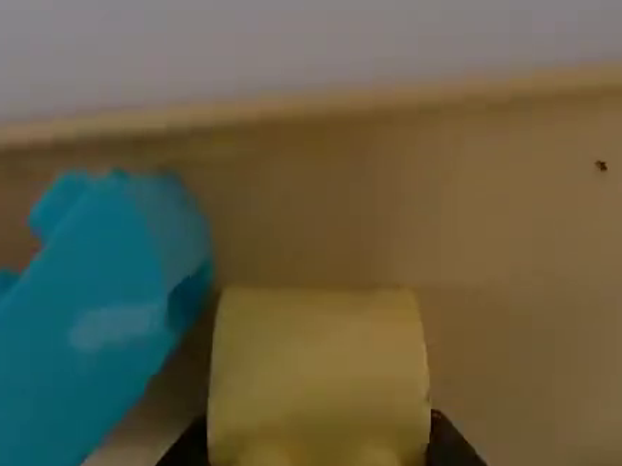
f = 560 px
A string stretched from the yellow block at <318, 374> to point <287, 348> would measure 0.6 centimetres.
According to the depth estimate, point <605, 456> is 10.3 centimetres from the camera.
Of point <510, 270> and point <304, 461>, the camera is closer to point <304, 461>.
